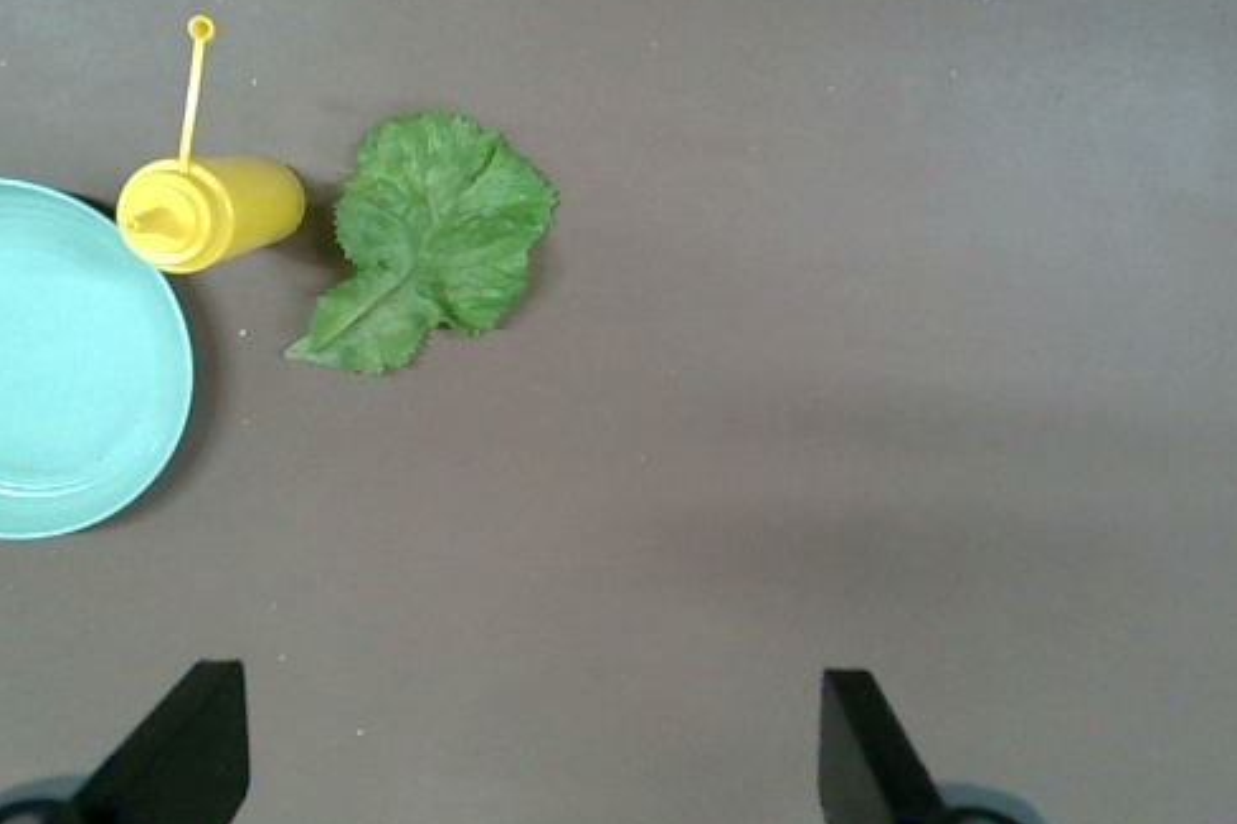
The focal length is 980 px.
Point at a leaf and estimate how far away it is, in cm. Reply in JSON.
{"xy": [439, 214], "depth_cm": 53.8}
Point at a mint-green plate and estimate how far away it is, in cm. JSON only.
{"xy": [1, 361], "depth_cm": 53.9}
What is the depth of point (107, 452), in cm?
54.7
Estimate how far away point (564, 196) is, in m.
0.553
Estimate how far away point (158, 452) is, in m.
0.539
